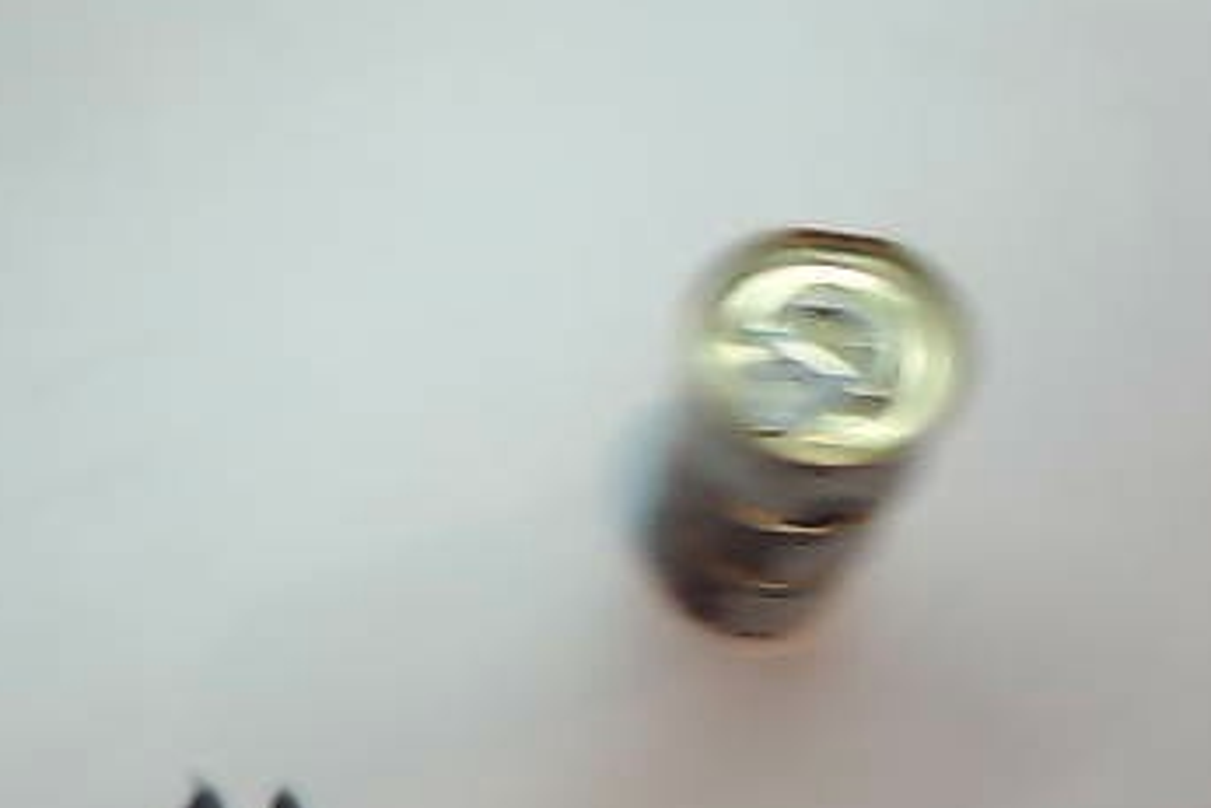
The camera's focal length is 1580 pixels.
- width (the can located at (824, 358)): 5.0 centimeters
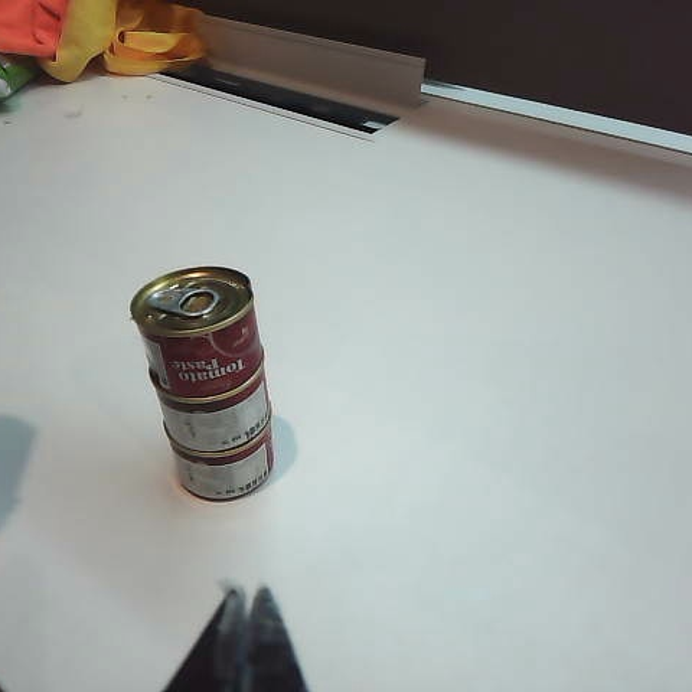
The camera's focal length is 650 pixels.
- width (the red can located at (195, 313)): 4.8 centimeters
